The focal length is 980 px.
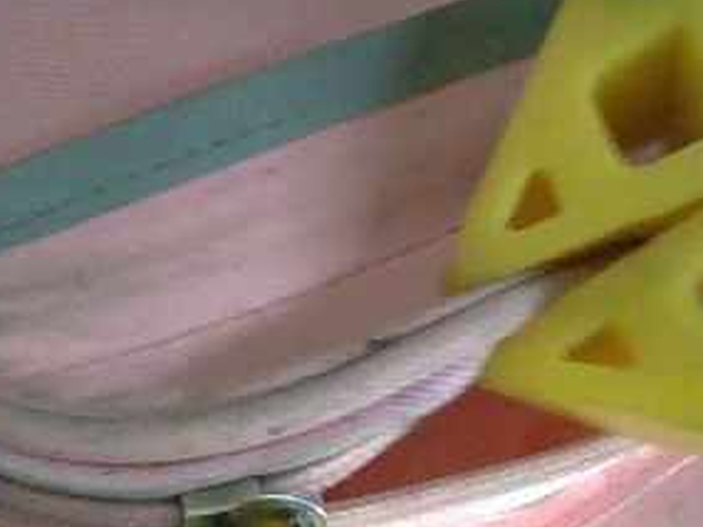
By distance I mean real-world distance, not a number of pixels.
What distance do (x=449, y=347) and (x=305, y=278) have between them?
0.071ft

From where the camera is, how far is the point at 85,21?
14.4cm

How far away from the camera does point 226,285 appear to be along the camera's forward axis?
110 mm

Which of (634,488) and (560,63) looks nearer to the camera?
(560,63)

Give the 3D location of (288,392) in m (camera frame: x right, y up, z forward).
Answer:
(-0.006, -0.012, 0.092)

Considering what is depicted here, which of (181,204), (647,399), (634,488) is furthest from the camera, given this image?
(634,488)

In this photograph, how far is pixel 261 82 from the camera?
0.131 m

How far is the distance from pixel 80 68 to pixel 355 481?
0.073 m

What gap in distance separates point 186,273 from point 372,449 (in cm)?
3.0

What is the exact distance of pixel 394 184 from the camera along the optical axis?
12.5cm

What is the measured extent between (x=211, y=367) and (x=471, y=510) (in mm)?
31

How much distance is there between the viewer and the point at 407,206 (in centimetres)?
12.3

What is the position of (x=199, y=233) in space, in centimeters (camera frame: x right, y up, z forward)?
(-1.8, 0.4, 11.5)

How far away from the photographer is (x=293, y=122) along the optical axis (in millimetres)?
128

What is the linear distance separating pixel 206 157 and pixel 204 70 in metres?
0.024

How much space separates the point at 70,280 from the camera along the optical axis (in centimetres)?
10.7

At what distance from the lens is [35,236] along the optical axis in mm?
111

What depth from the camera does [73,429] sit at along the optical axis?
0.289 feet

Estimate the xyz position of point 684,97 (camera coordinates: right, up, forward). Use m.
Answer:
(0.031, 0.016, 0.099)

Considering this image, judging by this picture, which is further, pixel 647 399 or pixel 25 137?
pixel 25 137

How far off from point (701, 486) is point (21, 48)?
114mm

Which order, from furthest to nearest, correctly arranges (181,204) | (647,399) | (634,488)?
(634,488)
(181,204)
(647,399)
